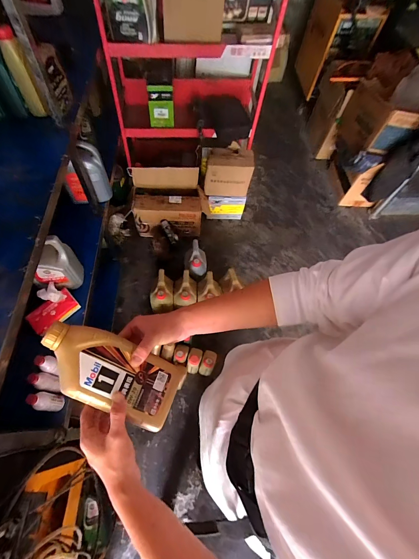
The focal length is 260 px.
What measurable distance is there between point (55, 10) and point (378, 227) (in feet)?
7.89

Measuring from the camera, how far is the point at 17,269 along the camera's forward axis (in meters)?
0.63

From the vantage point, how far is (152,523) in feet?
1.02

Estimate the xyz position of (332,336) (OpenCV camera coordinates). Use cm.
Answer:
(19.6, 9.4, 44.5)

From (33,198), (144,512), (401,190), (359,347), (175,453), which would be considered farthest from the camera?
(401,190)

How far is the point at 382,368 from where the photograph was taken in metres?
0.23

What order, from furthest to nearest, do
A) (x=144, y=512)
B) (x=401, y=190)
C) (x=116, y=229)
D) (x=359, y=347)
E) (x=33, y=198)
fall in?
1. (x=401, y=190)
2. (x=116, y=229)
3. (x=33, y=198)
4. (x=144, y=512)
5. (x=359, y=347)

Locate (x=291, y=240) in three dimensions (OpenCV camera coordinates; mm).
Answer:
(568, -271, 1955)

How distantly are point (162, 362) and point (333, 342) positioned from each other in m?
0.28

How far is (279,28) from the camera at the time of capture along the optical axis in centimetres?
131.4

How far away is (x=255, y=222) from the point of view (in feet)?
6.52

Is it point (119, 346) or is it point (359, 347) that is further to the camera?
point (119, 346)

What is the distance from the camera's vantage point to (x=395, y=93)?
2.01m

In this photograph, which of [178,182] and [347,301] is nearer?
[347,301]

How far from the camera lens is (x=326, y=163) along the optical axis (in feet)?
7.62

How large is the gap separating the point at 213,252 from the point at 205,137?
69.8 cm

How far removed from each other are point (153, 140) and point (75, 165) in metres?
0.89

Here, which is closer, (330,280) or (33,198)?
(330,280)

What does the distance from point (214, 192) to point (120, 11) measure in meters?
0.94

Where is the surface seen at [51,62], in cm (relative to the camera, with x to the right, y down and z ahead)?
(-52.1, -70.6, 84.0)

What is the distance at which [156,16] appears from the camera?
3.991 feet

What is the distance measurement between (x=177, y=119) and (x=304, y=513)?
1743 millimetres

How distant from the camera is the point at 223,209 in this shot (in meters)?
1.89
